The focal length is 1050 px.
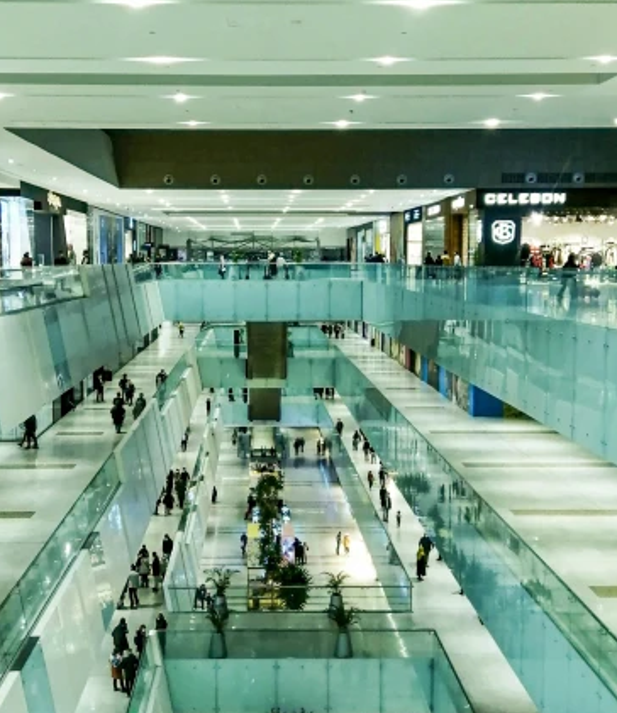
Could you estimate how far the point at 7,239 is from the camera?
3875cm

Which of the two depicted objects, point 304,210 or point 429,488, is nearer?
point 429,488

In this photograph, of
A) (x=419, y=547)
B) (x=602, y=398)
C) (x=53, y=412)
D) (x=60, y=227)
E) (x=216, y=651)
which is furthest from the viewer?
(x=60, y=227)

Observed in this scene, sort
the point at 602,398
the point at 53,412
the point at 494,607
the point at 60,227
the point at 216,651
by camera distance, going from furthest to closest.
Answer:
the point at 60,227 > the point at 53,412 > the point at 216,651 > the point at 494,607 > the point at 602,398

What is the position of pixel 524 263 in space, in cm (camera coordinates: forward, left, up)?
(2972, -605, 261)

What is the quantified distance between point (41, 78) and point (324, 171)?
13525mm

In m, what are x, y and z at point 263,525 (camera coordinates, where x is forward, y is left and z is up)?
(31.65, 1.37, -5.14)

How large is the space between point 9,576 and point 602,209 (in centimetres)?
2101

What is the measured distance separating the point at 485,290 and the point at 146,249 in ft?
166

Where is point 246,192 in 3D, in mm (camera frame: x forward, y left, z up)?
(32220, 1907, 5040)

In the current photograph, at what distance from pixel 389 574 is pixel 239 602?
15.3 feet

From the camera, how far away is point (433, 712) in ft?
60.0

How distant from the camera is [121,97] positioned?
18.3m

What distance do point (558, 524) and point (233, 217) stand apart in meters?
35.8

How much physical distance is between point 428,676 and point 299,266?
17.1 m

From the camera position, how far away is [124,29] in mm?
12375

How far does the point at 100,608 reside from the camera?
15638 millimetres

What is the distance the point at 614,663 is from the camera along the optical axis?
10.3 meters

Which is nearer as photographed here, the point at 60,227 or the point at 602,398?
the point at 602,398

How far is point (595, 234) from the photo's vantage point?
3357 cm

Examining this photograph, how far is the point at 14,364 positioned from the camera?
1457cm

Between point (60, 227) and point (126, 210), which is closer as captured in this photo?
point (60, 227)

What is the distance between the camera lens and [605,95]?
1813cm
